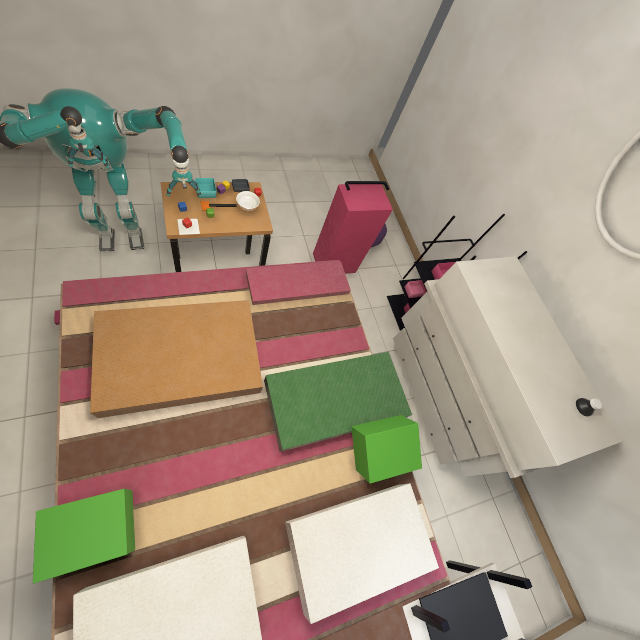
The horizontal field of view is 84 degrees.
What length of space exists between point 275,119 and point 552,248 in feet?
8.217

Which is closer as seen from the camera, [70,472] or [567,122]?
[70,472]

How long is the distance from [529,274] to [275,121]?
2490 mm

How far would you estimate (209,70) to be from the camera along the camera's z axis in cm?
270.0

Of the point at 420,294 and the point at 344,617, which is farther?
the point at 420,294

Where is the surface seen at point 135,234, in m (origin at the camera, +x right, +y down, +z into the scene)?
(-1.405, -0.651, 2.706)

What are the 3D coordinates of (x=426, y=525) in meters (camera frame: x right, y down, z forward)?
(0.511, 0.985, 1.704)

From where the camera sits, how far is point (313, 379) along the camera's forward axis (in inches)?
70.90

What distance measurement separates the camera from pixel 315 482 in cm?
166.8

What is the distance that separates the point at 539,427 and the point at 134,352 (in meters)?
1.890

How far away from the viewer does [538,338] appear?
1887 millimetres

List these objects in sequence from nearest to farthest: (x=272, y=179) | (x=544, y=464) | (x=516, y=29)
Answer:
(x=544, y=464)
(x=516, y=29)
(x=272, y=179)

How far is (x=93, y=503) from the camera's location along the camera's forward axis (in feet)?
4.286

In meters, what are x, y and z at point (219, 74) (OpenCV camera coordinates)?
(-0.776, -1.895, 2.743)

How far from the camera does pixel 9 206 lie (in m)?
2.609

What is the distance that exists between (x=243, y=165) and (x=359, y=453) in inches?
112.73

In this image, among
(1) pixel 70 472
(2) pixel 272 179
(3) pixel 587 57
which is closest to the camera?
(1) pixel 70 472

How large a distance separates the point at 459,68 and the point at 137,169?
2.670 meters

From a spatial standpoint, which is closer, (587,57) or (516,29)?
(587,57)

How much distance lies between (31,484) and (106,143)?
6.139 ft

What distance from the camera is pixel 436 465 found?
2525 mm

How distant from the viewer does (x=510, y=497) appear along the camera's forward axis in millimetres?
2554

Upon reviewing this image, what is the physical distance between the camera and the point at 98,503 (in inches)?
51.57
